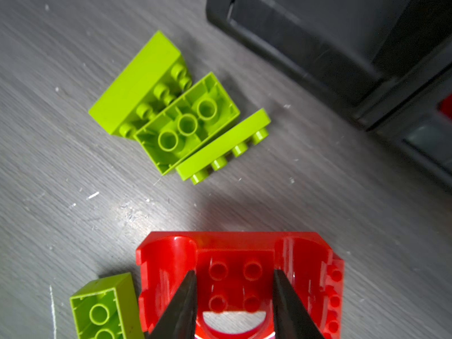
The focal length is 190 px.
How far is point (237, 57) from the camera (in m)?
0.144
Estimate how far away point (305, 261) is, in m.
0.107
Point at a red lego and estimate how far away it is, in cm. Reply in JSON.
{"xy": [234, 260], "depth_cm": 8.7}
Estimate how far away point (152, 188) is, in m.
0.146
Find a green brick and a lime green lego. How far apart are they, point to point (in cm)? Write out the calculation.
Green brick: pixel (154, 79), depth ~ 11.2 cm
Lime green lego: pixel (250, 131), depth ~ 11.3 cm
Difference in the image plane ~ 6.3 cm
Depth difference = 11.3 - 11.2 = 0.1 cm
Distance = sqrt(difference in the image plane**2 + depth difference**2) = sqrt(6.3**2 + 0.1**2) = 6.3 cm
